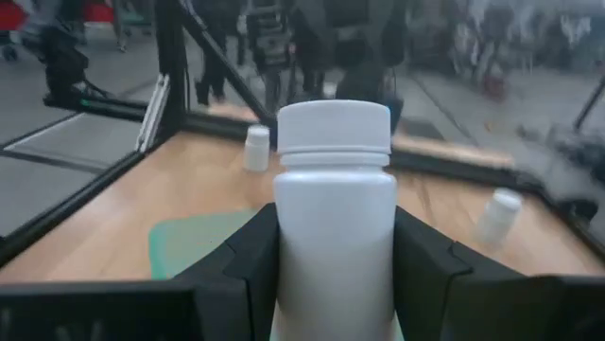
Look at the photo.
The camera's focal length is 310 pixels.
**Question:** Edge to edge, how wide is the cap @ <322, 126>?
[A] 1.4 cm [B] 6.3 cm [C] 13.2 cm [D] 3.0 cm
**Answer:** [A]

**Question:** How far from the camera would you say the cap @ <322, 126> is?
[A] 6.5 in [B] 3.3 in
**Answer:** [B]

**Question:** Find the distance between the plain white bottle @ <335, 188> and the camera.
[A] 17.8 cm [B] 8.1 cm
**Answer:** [B]

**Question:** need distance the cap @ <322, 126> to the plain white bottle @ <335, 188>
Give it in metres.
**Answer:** 0.017 m

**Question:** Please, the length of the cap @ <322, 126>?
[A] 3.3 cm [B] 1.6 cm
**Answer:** [A]

